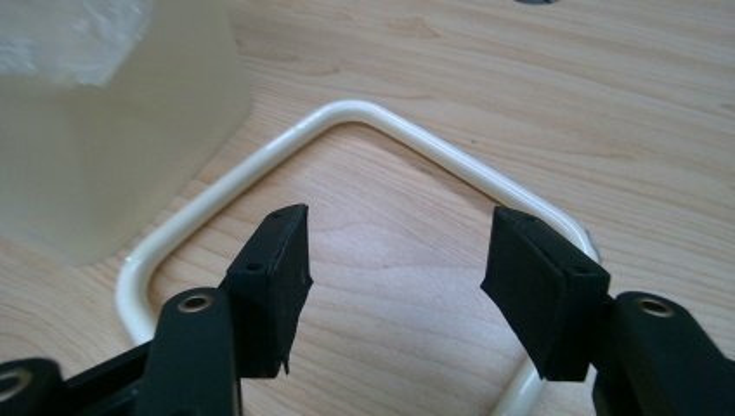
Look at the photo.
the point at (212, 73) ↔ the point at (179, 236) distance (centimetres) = 8
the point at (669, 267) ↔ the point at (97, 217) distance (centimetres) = 25
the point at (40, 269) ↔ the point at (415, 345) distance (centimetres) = 18
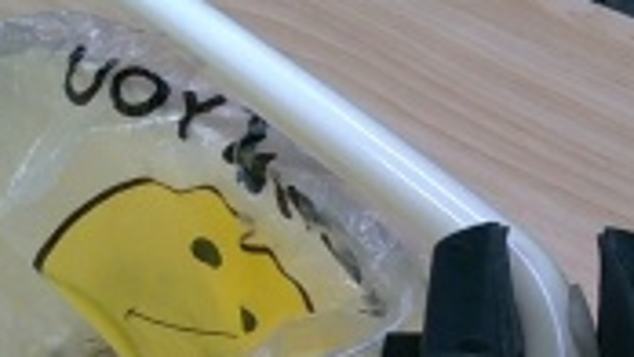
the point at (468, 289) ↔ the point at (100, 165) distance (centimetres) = 12
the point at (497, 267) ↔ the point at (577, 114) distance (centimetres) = 29
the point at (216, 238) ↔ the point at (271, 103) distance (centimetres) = 4
